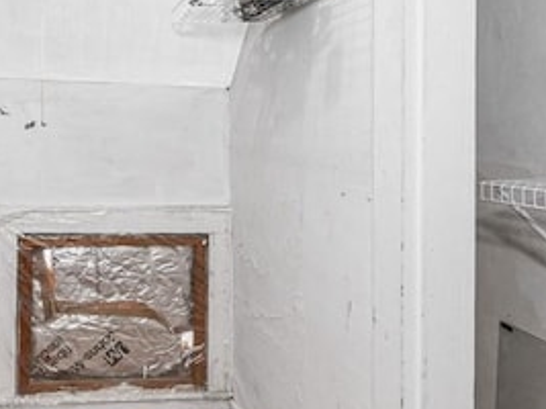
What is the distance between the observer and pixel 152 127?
1.76 m

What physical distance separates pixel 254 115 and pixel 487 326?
760mm

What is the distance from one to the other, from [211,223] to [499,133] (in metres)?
0.80

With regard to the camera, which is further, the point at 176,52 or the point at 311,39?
the point at 176,52

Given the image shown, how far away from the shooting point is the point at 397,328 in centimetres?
102

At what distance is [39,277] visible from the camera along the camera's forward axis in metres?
1.67

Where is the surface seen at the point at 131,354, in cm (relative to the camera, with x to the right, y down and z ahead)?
(-43, 45, 177)

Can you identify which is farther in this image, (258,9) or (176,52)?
(176,52)

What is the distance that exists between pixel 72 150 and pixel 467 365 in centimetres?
117

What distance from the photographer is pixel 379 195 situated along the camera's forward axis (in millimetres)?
1042

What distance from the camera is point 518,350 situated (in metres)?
1.51

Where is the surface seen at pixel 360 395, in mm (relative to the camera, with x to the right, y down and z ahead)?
(141, 334, 1147)

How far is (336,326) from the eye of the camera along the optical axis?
1.23m

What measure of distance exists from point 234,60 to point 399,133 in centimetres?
88

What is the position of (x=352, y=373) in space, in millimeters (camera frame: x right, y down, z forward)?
(131, 303, 1174)

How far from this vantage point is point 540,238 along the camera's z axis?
1.45 metres

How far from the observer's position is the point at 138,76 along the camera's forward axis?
170 centimetres

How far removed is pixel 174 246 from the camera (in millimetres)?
1805

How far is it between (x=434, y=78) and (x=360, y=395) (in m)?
0.57

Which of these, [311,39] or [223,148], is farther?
[223,148]

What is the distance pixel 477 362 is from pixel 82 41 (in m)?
1.32
